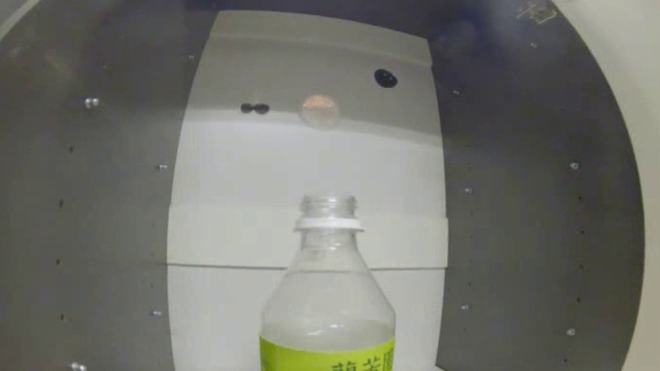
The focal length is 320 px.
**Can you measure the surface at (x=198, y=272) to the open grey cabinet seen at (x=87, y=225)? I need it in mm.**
183 millimetres.

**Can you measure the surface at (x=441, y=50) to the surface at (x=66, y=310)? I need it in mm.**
574 millimetres.

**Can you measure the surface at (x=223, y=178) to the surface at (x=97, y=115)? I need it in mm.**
205 millimetres.

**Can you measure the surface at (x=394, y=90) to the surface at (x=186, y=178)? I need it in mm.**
332 millimetres.

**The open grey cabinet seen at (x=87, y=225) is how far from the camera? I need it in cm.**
14.7 centimetres.

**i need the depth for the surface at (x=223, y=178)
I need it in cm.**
34.9 centimetres.

